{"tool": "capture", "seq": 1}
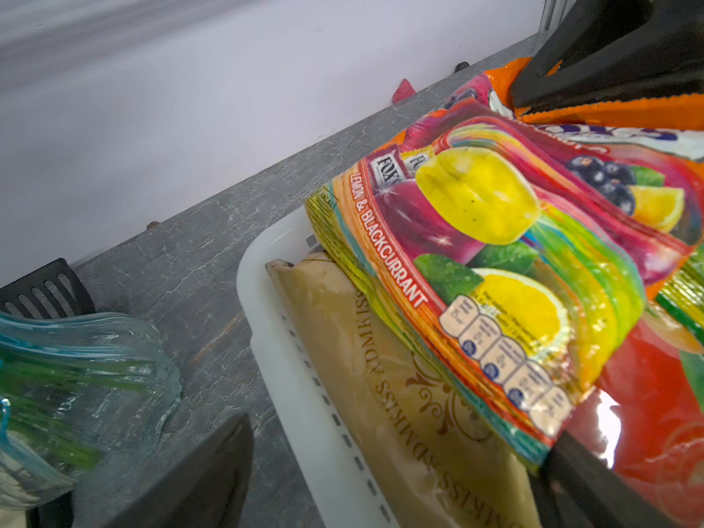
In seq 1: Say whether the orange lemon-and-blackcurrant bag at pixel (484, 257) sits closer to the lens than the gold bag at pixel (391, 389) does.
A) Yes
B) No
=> A)
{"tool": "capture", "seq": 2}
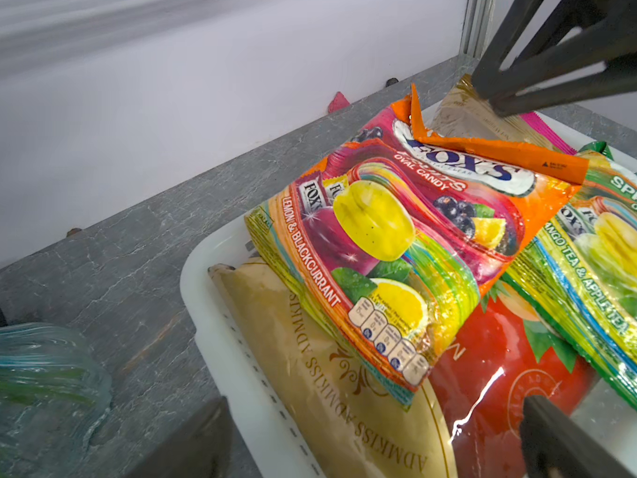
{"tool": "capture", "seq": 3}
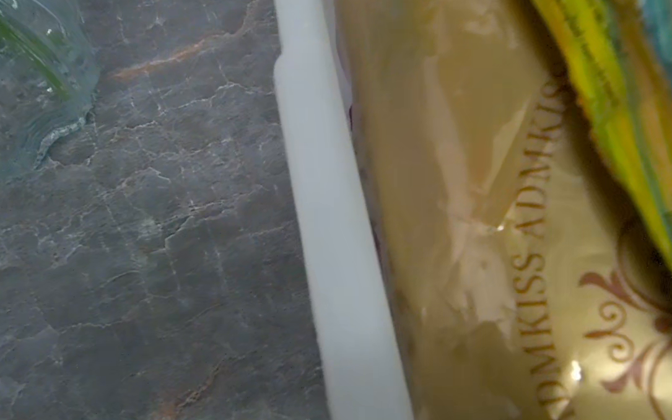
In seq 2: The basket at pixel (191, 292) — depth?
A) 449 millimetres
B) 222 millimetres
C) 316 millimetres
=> B)
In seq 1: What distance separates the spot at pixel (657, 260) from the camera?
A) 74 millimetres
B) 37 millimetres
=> A)
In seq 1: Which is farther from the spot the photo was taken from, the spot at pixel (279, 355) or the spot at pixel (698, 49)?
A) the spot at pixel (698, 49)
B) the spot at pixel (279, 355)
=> B)
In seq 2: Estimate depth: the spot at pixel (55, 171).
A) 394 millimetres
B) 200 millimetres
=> A)
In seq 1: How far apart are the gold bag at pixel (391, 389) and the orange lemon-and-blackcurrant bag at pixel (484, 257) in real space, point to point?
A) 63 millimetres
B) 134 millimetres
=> A)
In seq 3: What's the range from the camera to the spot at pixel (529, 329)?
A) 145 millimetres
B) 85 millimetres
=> B)
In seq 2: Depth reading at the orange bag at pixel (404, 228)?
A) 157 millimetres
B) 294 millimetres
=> A)
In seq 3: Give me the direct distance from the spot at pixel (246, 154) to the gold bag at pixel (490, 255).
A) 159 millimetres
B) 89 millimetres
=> A)
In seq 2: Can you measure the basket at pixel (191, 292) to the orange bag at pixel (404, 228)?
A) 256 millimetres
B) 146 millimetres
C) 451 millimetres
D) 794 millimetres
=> B)
